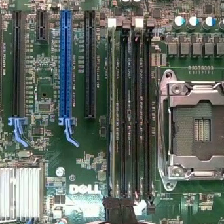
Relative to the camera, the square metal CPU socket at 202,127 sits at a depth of twenty-two centimetres.
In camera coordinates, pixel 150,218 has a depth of twenty-two centimetres.
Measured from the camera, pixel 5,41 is twenty-two centimetres away.
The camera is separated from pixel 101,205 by twenty-two centimetres.
